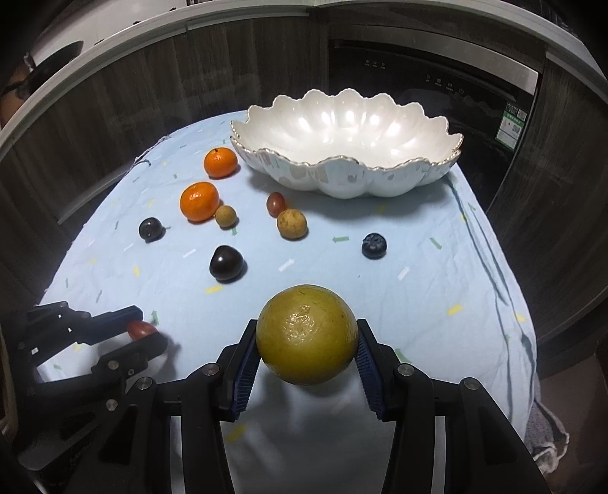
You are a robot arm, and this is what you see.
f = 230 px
Q: Is `depth(the tan fruit located at (292,224)) - depth(the yellow-green citrus)` negative or positive?
A: positive
Q: Scanning upward from the bottom edge of the image, which of the yellow-green citrus or the blueberry do you hit first?
A: the yellow-green citrus
